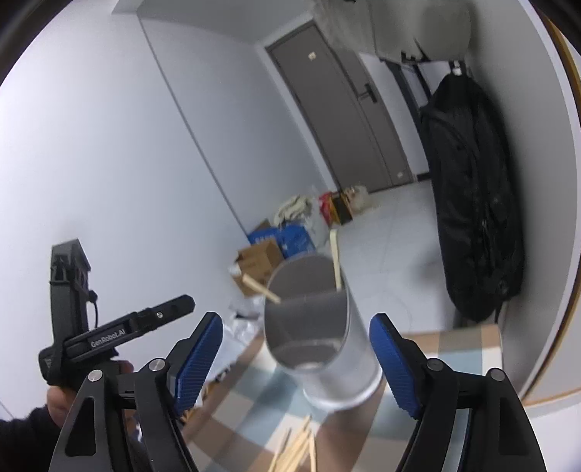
Of the two, the loose chopsticks @ [291, 454] and the point at [413, 80], the one nearest the camera is the loose chopsticks @ [291, 454].
Between the point at [488, 301] and the point at [199, 65], the object deeper in the scene is the point at [199, 65].
The point at [206, 204] sits 1.26 m from the camera.
In camera coordinates, the point at [401, 72] has a depth of 0.62 m.
The distance between the camera and the point at [370, 315] comes out to 0.90 m.
The camera is separated from the point at [428, 250] by 1.08 m.
The point at [370, 315] and the point at [401, 72] are 0.96 m apart.
A straight line from the loose chopsticks @ [291, 454] to the point at [413, 80] would be 2.36 m long.
